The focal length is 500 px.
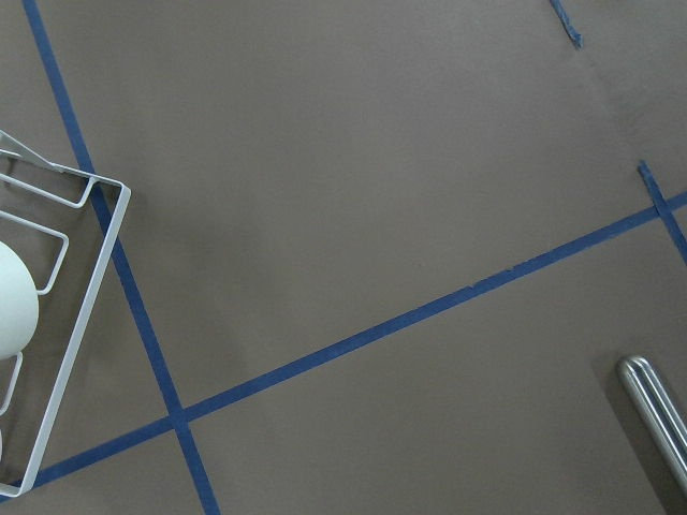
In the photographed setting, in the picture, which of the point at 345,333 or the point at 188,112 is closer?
the point at 345,333

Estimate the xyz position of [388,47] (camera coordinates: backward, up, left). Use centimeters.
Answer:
(-40.7, 17.3, -3.6)

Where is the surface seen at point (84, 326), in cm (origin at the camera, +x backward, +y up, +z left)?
(-36.3, -4.8, 18.9)

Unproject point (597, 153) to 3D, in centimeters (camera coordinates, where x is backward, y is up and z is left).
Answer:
(-39.7, 8.5, -20.2)

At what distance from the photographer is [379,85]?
401 mm

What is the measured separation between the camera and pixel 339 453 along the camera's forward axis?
356mm

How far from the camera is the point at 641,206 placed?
1.284 ft

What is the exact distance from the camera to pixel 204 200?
1.254 feet

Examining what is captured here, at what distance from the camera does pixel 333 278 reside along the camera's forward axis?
37.6cm

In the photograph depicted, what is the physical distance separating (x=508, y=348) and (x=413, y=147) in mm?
170

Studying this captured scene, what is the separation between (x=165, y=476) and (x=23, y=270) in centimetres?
17.3

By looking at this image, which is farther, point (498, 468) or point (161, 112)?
point (161, 112)

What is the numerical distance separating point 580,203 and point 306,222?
214 millimetres

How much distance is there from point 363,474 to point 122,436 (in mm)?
173

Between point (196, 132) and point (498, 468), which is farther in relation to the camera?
point (196, 132)

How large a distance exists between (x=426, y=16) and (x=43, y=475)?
454mm

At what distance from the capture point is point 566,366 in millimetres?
370

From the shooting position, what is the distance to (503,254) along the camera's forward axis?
38.2 cm

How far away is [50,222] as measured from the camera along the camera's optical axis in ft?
1.232

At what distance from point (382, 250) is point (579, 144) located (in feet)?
0.593

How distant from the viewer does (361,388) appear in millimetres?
363
